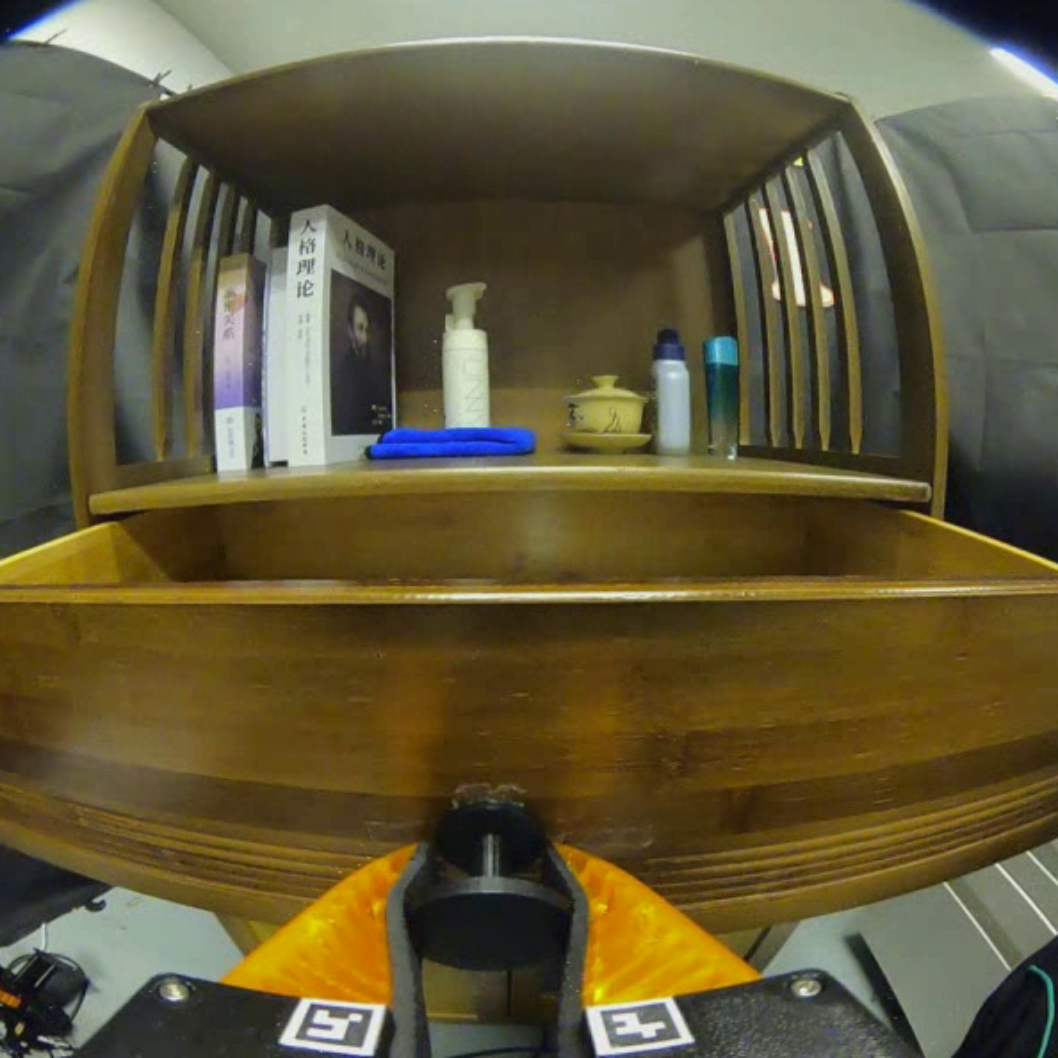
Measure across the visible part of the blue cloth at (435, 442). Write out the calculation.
Real size ≈ 13.6 cm
Opposite edges: (372, 444), (533, 441)
Apparent size = √((533 − 372)² + (444 − 441)²) = 161 px
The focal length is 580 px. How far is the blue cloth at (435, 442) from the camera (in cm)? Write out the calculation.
Distance from the camera = focal length × real size / apparent size = 580 × 13.6 / 161 = 49.0 cm
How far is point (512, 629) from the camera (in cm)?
12.8
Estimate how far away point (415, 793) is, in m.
0.14
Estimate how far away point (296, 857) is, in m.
0.16
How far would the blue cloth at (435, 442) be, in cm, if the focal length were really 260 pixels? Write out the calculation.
Distance from the camera = focal length × real size / apparent size = 260 × 13.6 / 161 = 22.0 cm
